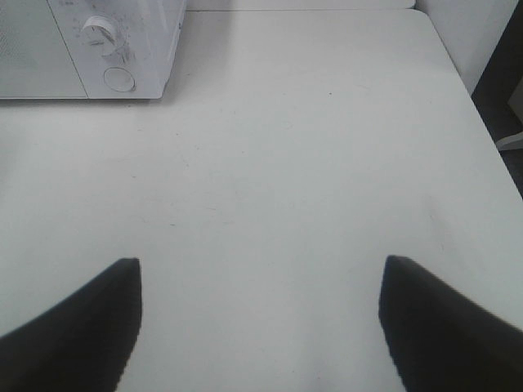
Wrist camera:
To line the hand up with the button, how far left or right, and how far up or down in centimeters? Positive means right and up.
(-16.0, +1.3)
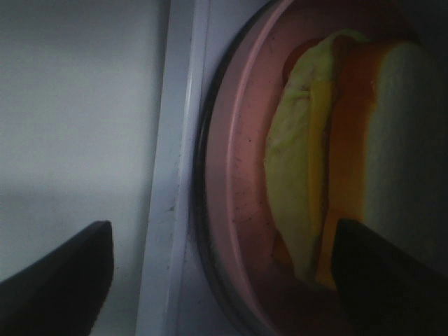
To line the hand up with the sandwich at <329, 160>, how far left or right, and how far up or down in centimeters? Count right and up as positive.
(+5.8, +0.2)
